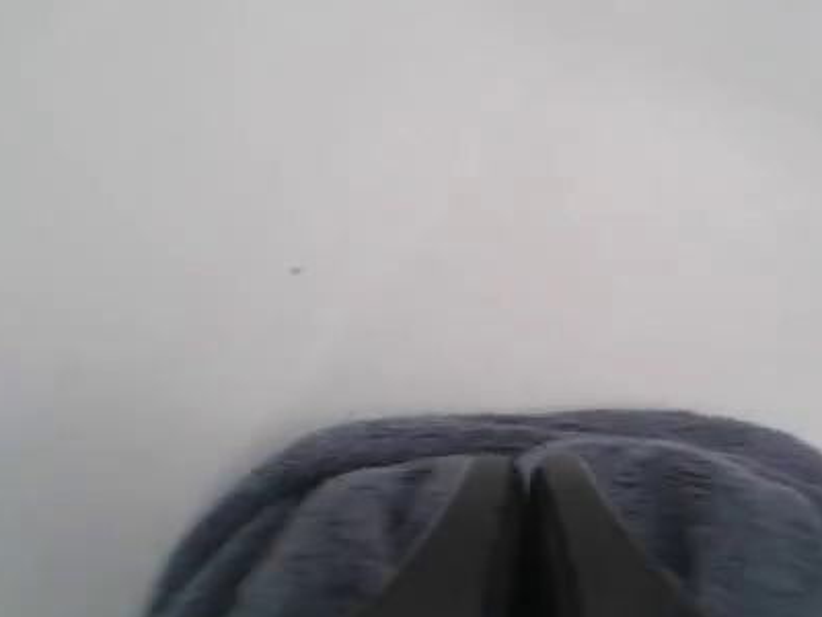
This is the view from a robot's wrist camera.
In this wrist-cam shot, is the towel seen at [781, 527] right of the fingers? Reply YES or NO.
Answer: YES
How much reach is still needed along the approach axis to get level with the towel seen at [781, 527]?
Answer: 41 mm in the pointing direction.
